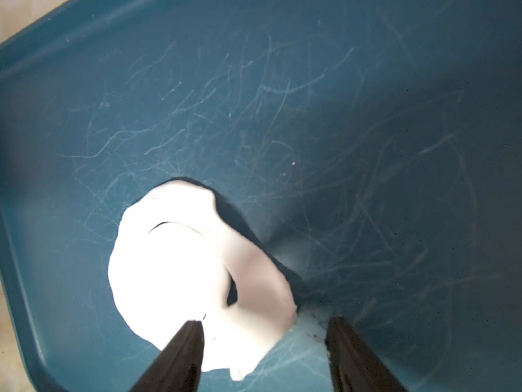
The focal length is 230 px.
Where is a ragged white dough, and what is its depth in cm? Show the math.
Position in the image: (178, 250)
Edge pixels: (127, 209), (259, 361)
Apparent size = √((259 - 127)² + (361 - 209)²) = 201 px
Physical size ≈ 10.7 cm
Depth = focal length × physical size / apparent size = 230 × 10.7 / 201 = 12.2 cm
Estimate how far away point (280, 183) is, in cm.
10.1
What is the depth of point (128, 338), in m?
0.160
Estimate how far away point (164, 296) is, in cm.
13.3
